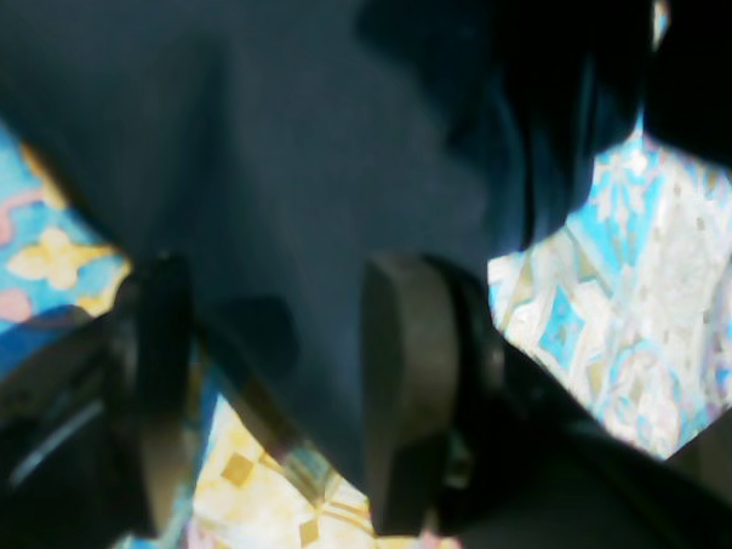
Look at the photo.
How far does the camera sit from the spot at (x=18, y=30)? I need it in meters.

Approx. 0.129 meters

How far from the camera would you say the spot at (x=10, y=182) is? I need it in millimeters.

Approx. 134 millimeters

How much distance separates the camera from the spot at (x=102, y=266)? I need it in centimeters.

Approx. 14.1 centimeters

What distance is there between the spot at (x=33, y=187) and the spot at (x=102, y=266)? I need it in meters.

Approx. 0.022 meters

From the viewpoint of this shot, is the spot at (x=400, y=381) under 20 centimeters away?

Yep

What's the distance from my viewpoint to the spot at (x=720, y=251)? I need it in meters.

Approx. 0.403 meters

